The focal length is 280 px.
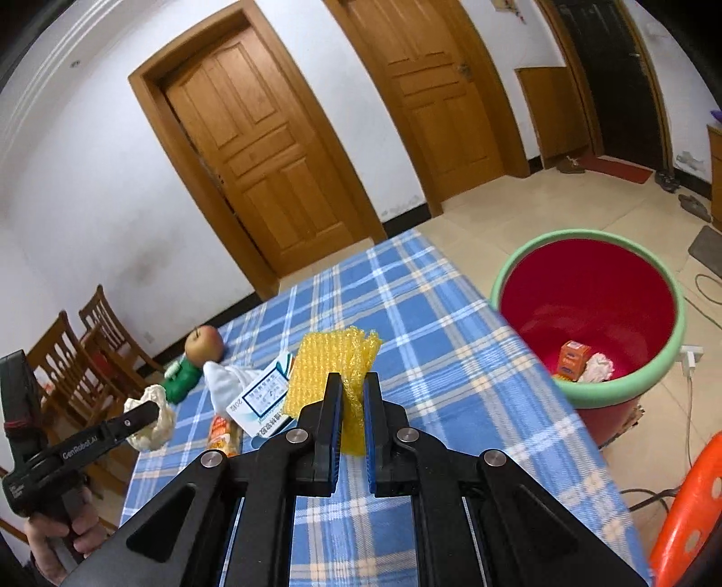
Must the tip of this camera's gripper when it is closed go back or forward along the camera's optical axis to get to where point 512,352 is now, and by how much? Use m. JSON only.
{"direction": "forward", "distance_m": 0.074}

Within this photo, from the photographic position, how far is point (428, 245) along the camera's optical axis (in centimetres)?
40.4

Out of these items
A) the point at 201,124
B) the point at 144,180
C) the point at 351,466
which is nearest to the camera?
the point at 351,466

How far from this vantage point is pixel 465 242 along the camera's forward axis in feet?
4.670

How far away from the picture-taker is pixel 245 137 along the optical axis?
1.565 meters

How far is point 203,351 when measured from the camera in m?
0.395

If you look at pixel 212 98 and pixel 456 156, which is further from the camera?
pixel 456 156

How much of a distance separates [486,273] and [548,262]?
2.972 ft

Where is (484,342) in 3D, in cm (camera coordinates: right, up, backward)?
(11.5, -3.0, -22.7)

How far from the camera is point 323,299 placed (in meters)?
0.420

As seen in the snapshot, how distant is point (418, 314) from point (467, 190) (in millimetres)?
2101

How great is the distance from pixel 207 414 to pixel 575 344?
0.585m

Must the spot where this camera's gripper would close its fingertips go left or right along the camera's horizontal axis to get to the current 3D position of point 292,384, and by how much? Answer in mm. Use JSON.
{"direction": "left", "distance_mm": 32}

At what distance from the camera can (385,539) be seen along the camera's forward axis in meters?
0.135

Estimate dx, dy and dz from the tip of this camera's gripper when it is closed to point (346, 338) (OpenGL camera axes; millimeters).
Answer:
(-5, 22, -5)

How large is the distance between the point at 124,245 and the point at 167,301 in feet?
1.870

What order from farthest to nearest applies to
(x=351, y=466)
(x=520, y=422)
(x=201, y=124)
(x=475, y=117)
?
(x=475, y=117) > (x=201, y=124) > (x=351, y=466) > (x=520, y=422)

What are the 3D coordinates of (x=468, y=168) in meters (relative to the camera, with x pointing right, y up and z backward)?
(0.893, 1.108, -1.879)

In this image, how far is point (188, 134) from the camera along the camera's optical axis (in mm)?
1469

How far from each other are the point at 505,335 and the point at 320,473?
0.211 meters

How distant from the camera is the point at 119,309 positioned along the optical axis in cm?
173.0

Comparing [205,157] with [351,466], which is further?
[205,157]

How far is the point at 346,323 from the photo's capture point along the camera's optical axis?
34.4 cm

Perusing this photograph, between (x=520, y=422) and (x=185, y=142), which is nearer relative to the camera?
(x=520, y=422)

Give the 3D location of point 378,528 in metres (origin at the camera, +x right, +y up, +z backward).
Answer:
(0.015, -0.146, -0.144)

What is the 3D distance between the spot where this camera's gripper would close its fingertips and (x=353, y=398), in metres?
0.012

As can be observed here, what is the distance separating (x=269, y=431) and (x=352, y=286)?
246 mm
